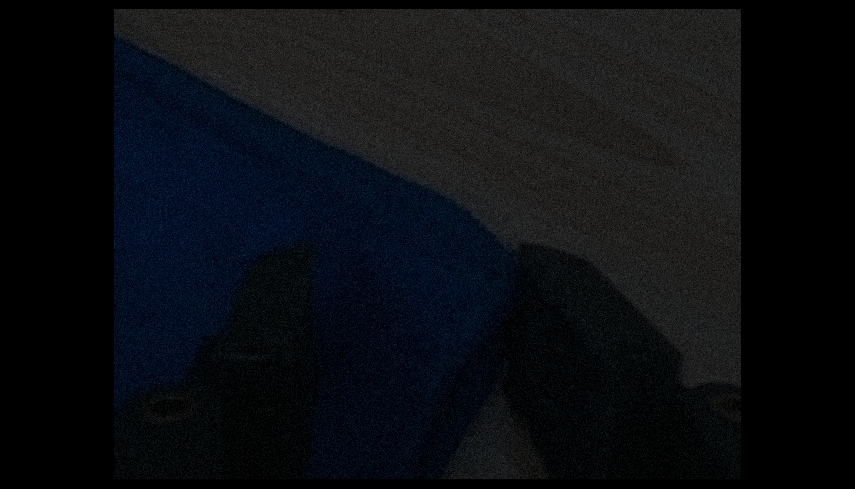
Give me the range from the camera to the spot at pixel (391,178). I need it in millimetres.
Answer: 103mm
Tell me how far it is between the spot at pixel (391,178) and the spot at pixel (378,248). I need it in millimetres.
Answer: 12mm
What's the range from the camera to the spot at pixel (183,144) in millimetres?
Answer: 112mm
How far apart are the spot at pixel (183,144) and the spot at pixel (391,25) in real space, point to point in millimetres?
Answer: 54mm
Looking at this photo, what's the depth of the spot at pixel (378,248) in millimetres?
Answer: 98mm
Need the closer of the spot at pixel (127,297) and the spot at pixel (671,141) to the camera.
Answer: the spot at pixel (127,297)
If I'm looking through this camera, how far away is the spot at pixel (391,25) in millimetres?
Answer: 141mm
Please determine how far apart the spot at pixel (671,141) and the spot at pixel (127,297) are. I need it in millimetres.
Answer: 101mm
